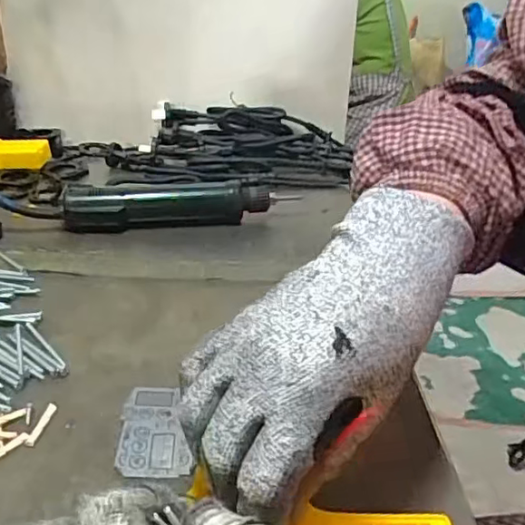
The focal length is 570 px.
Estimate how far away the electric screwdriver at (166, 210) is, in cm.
60.0
